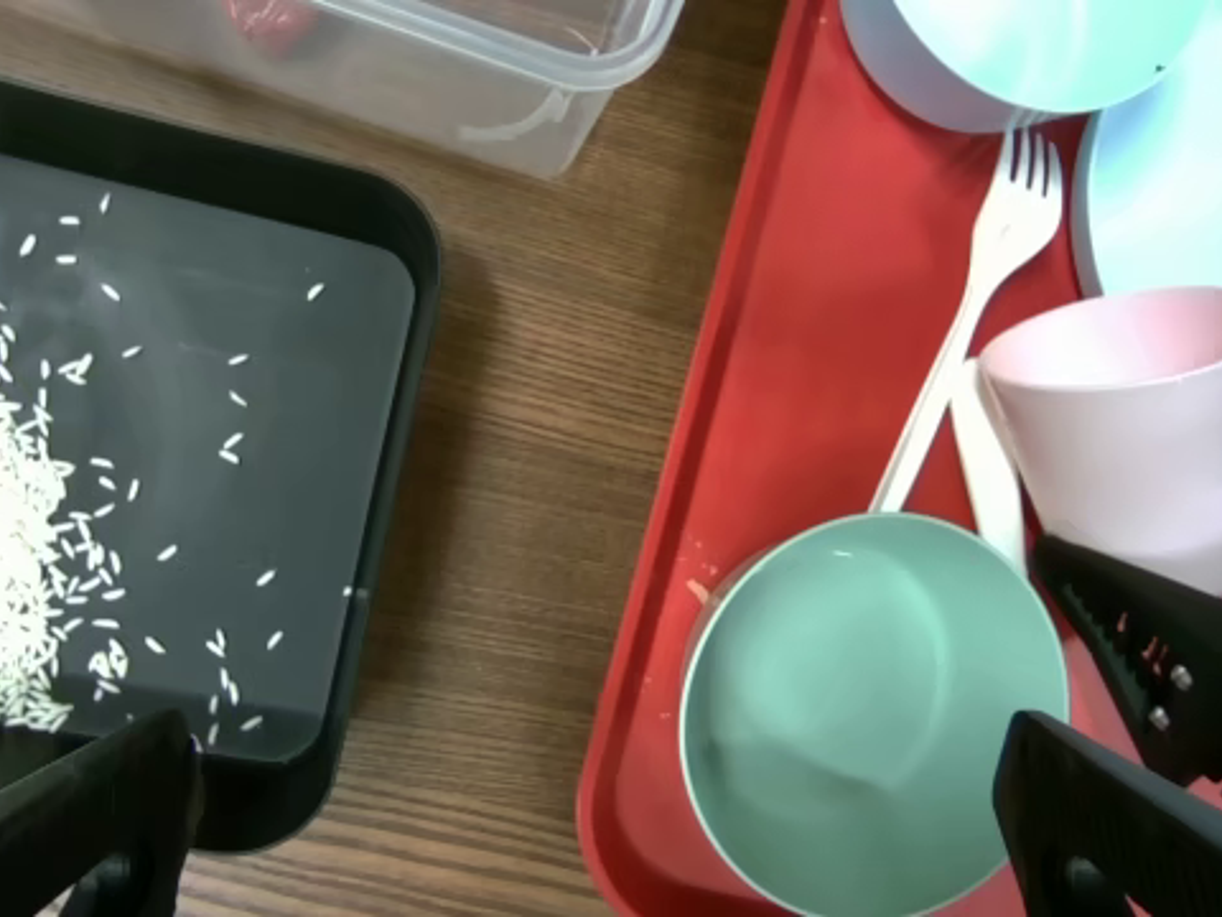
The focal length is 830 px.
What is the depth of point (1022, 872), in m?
0.091
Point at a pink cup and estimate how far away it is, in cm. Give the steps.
Pixel: (1149, 510)
Opposite edges: (1129, 294), (1129, 561)
Size in pixels = 561 - 294 = 267 px
Real size ≈ 8.1 cm
Distance = focal length * real size / size in pixels = 830 * 8.1 / 267 = 25.2 cm
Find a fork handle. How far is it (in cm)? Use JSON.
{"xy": [927, 408], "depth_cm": 28.6}
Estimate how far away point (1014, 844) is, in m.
0.092
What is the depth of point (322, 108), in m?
0.261
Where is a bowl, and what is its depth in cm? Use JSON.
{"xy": [877, 648], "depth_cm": 28.0}
